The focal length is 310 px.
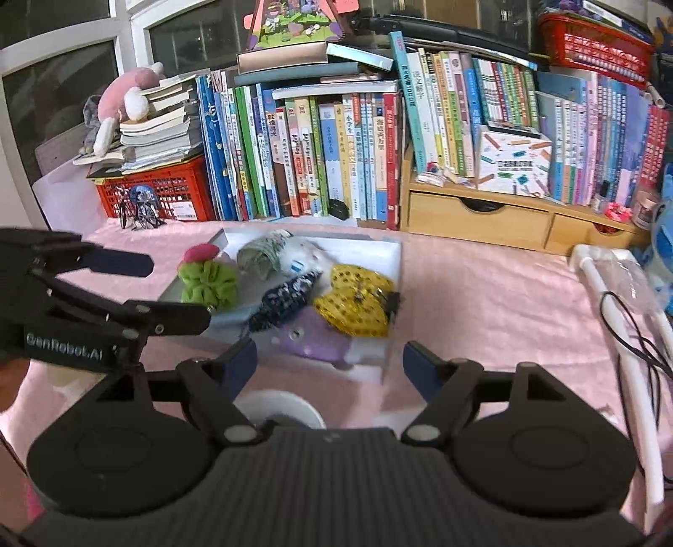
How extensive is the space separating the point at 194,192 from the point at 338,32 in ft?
1.299

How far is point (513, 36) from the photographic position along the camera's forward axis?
0.461m

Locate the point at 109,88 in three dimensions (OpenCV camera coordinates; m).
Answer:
(-0.480, -0.386, 0.459)

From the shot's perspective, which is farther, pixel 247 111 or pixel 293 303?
pixel 247 111

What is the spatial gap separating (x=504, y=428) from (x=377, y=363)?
237 mm

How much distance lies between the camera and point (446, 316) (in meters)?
0.363

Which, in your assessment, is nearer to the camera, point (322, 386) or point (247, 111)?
point (322, 386)

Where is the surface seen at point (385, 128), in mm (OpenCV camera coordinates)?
(82, -220, 458)

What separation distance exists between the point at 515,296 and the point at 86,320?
444 mm

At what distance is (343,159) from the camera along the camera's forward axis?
522 mm

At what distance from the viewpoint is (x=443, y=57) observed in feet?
1.257

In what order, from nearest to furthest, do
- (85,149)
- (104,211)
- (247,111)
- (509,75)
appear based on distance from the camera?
(509,75)
(247,111)
(85,149)
(104,211)

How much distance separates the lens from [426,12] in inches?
19.18

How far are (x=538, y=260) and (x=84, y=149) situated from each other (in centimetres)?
97.2

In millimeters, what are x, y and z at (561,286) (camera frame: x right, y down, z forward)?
(337, 28, 374)

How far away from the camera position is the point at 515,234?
44.4 cm

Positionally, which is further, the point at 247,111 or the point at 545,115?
the point at 247,111

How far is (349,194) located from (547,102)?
0.387m

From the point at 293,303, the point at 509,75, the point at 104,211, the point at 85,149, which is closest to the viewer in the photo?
the point at 293,303

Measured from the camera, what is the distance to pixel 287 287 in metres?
0.348

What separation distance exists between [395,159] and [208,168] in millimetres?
345

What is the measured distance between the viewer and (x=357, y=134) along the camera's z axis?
1.562 ft

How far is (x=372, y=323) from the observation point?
1.029 feet
